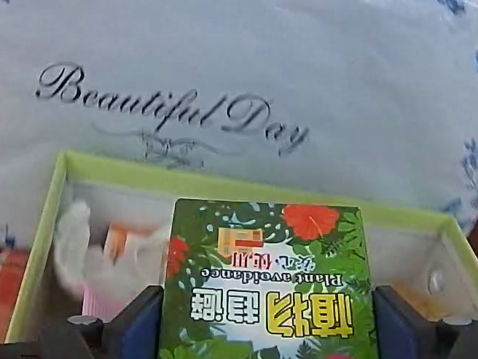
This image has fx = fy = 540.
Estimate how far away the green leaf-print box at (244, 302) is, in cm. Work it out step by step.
True span ~ 5.5 cm
Opposite edges: (164, 299), (371, 307)
Apparent span = sqrt((371 - 164)**2 + (307 - 299)**2) = 207 px
Depth = focal length * true span / apparent span = 540 * 5.5 / 207 = 14.3 cm
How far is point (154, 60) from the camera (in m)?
0.310
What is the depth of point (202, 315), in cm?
13.6
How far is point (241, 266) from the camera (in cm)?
14.7
